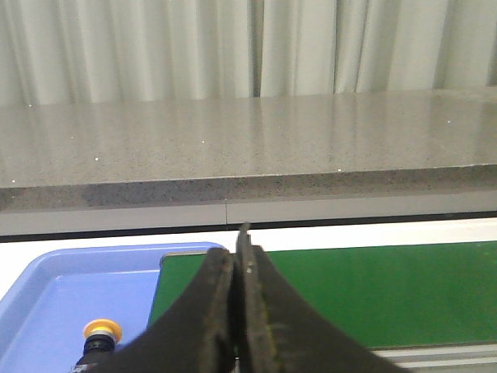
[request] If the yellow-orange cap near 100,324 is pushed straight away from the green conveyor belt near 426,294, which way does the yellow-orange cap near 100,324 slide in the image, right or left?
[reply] left
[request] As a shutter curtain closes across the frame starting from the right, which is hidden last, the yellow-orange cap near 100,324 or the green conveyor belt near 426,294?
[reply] the yellow-orange cap
